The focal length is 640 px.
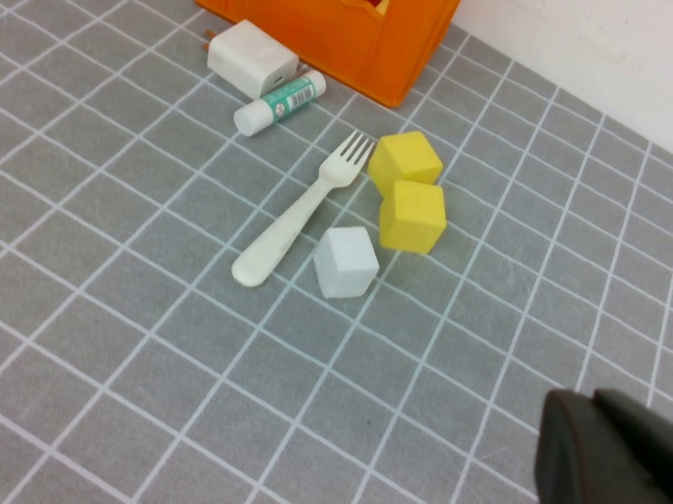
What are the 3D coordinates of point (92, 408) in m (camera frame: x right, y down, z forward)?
(-0.124, 0.073, 0.328)

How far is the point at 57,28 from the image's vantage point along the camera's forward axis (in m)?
0.466

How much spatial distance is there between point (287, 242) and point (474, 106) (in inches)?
9.53

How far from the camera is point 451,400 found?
0.385 meters

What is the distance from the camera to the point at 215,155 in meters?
0.442

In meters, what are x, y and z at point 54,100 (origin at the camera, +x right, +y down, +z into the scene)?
(-0.187, -0.111, 0.430)

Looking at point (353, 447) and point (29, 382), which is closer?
point (29, 382)

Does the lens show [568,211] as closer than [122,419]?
No

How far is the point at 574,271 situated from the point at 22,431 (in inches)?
14.69

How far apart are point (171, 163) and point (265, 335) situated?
0.457 ft

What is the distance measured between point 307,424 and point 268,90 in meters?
0.255

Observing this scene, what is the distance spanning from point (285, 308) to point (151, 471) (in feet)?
0.396

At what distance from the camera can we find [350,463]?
34.7cm

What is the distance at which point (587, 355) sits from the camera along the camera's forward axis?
0.432m

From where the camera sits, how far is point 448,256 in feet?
1.470

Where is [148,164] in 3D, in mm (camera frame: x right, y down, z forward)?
(-122, -67, 423)

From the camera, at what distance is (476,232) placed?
469 mm

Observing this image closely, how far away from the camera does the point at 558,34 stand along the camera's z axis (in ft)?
1.878

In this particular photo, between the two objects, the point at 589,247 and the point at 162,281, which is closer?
the point at 162,281

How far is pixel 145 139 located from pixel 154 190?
0.044 m

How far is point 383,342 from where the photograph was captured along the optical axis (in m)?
0.395

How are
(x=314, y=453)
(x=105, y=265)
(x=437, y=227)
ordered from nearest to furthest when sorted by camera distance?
1. (x=314, y=453)
2. (x=105, y=265)
3. (x=437, y=227)

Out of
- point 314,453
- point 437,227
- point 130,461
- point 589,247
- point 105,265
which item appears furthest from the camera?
point 589,247
